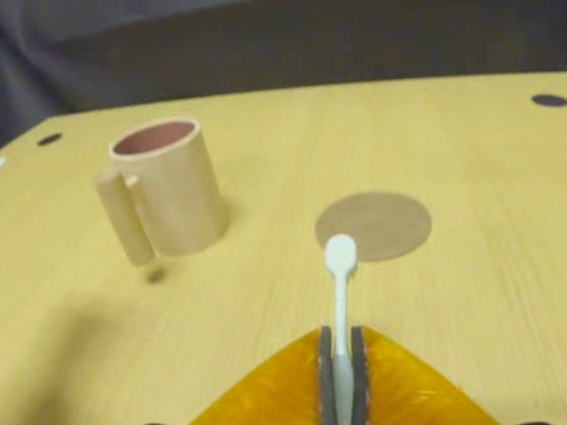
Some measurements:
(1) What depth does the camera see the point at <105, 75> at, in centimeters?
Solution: The camera is 81.0 centimeters from the point at <105, 75>.
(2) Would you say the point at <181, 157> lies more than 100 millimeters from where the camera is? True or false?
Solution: true
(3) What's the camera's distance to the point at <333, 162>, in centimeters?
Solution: Looks like 41.9 centimeters.
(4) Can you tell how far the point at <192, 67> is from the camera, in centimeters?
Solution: The camera is 73.3 centimeters from the point at <192, 67>.
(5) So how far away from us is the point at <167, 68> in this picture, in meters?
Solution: Close to 0.752 meters.
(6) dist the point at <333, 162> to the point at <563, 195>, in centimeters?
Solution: Around 23.0 centimeters.
